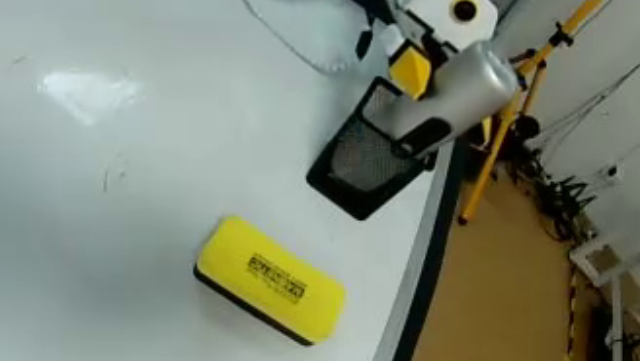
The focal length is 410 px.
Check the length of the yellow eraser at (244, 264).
0.111 m.
